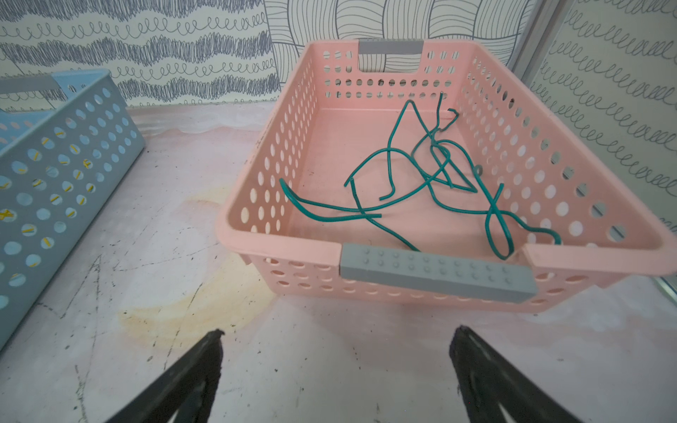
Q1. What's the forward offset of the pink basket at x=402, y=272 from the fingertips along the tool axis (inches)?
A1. 0.6 in

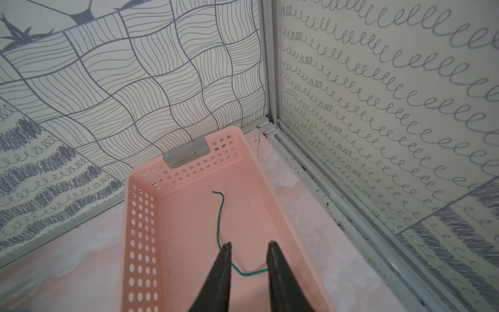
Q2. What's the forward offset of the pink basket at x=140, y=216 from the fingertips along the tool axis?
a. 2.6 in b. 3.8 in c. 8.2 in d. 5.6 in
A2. d

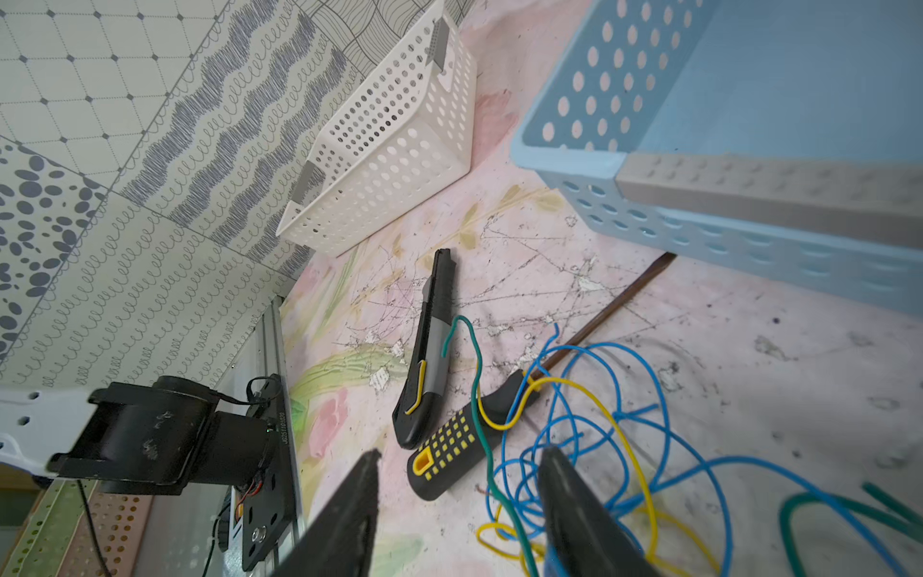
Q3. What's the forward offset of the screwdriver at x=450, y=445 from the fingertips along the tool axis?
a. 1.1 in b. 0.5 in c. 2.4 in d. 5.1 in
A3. c

